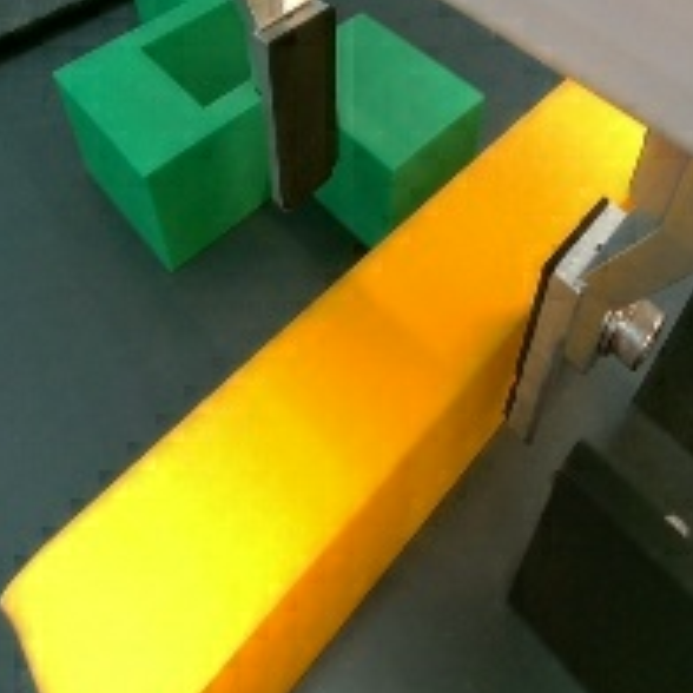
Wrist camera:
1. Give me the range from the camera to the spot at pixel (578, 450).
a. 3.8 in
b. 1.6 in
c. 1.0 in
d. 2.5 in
a
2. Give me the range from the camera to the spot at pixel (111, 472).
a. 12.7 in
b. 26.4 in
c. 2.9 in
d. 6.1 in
d
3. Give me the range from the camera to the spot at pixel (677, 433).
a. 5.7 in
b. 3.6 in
a
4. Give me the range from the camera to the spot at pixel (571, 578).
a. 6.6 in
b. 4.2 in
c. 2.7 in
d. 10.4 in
b
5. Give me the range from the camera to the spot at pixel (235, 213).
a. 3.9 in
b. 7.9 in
b
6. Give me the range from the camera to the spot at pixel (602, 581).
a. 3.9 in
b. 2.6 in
a
